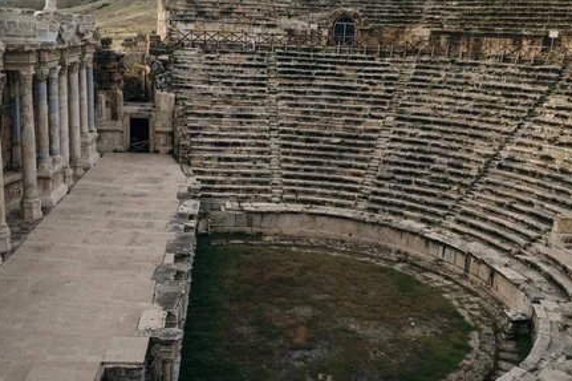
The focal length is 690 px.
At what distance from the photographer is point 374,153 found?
68.4 feet

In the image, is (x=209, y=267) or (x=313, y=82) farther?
(x=313, y=82)

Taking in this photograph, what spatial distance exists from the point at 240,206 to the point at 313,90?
587 cm

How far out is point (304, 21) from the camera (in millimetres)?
27970

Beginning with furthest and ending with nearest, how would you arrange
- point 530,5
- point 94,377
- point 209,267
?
point 530,5 → point 209,267 → point 94,377

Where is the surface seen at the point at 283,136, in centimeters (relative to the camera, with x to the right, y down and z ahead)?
(-9, -172, 2170)

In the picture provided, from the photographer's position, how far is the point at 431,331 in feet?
45.6

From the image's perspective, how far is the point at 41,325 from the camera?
11072 millimetres

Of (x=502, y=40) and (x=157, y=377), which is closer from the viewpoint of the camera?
(x=157, y=377)

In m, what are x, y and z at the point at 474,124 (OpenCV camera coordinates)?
(5.55, -1.96, 20.43)

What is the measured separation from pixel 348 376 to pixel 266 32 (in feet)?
59.0

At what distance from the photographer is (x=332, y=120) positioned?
868 inches

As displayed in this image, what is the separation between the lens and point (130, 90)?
1009 inches

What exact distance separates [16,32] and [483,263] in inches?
461

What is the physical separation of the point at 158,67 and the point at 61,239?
10473 millimetres

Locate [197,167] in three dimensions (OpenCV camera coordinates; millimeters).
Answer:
(-2719, -690, 20970)

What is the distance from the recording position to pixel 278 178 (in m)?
20.5

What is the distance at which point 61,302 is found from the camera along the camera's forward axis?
12.0 metres

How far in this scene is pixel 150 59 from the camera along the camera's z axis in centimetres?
2456

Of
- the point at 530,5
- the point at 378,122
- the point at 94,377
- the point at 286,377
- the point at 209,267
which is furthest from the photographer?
the point at 530,5

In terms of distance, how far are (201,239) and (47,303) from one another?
6.90 meters

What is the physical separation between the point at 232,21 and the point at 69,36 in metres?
9.80
